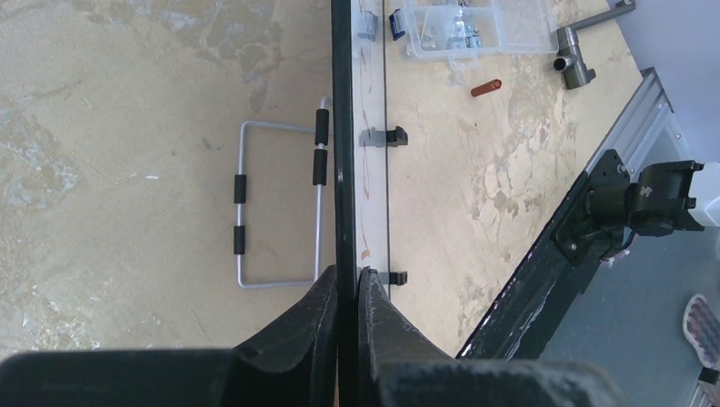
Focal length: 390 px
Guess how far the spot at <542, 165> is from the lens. Roughly 54.7cm.
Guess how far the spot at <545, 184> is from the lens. Roughly 55.1cm.
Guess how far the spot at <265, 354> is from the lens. Roughly 7.1cm.
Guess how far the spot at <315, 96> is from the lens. Roughly 39.9cm.
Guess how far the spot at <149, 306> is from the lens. Roughly 32.9cm.
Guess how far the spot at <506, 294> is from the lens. Roughly 50.8cm.
